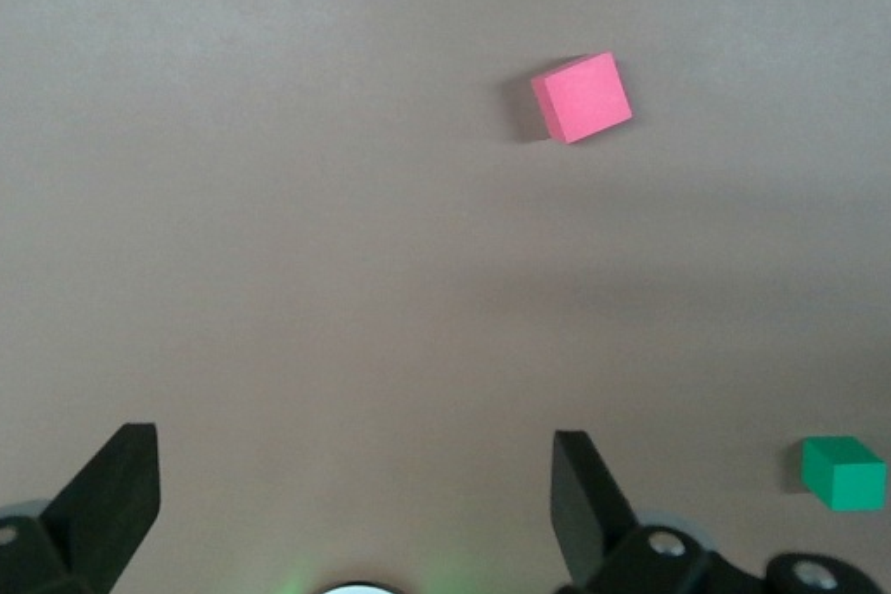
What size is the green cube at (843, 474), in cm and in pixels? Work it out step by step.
Actual size ≈ 7.1 cm
Edges: (843, 437), (843, 511)
Size in pixels = 511 - 437 = 74 px
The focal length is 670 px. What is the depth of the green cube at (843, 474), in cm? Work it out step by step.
Distance = focal length × actual size / size in pixels = 670 × 7.1 / 74 = 64.3 cm
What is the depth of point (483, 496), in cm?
69.2
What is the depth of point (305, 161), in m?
0.630
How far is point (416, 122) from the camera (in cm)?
62.2
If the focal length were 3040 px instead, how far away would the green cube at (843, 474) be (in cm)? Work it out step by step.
Distance = focal length × actual size / size in pixels = 3040 × 7.1 / 74 = 291.7 cm
